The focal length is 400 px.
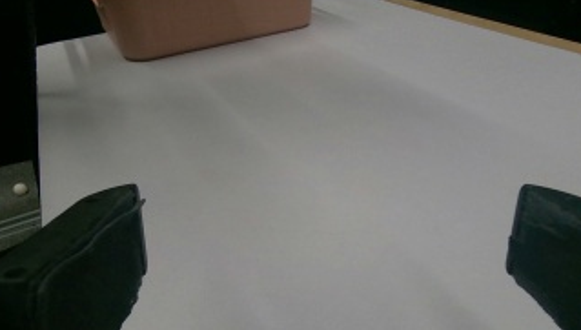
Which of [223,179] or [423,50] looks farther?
[423,50]

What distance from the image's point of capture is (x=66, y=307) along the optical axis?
61 millimetres

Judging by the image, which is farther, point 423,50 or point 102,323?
point 423,50

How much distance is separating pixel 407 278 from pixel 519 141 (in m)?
0.159

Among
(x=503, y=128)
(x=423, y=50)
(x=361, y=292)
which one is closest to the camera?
(x=361, y=292)

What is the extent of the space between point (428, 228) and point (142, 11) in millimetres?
362

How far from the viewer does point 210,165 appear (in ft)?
0.891

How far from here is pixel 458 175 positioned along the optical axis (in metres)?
0.248

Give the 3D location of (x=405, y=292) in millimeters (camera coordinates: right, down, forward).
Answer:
(52, 58, 178)

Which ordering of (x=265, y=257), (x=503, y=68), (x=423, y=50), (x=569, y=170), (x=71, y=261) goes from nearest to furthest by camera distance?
1. (x=71, y=261)
2. (x=265, y=257)
3. (x=569, y=170)
4. (x=503, y=68)
5. (x=423, y=50)

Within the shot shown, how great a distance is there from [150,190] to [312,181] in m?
0.103

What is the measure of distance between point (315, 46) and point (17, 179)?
4.511 feet

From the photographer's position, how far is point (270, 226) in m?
0.219

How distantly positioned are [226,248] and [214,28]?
1.086 ft

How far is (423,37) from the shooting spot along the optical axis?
0.478 metres

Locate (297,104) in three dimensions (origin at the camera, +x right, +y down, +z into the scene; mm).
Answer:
(6, -52, 342)

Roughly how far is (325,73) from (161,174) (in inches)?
7.95

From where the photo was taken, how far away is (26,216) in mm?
1241

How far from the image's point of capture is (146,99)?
0.365 meters

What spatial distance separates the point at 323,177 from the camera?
25.4 centimetres

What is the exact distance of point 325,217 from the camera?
0.222 meters

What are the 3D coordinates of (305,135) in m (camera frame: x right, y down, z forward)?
(0.011, -0.022, 0.298)

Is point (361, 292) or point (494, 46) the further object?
point (494, 46)
